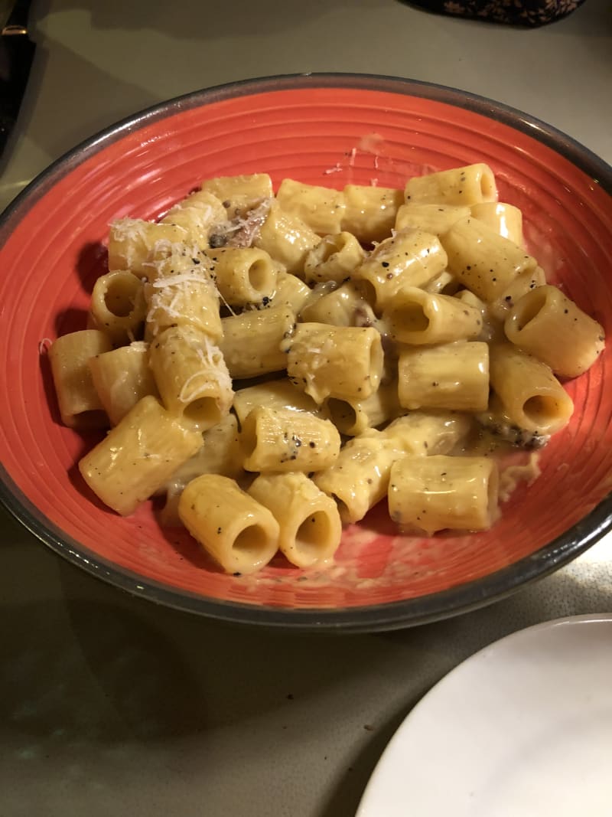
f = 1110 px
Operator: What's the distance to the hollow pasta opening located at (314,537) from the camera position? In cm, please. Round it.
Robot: Roughly 32 cm.
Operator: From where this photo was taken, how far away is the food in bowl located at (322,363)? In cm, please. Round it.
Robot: 33 cm, roughly.
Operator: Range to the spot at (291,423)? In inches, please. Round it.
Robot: Looks like 13 in.
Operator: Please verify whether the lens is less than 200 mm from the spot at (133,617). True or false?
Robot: False.
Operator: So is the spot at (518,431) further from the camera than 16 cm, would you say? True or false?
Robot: True.
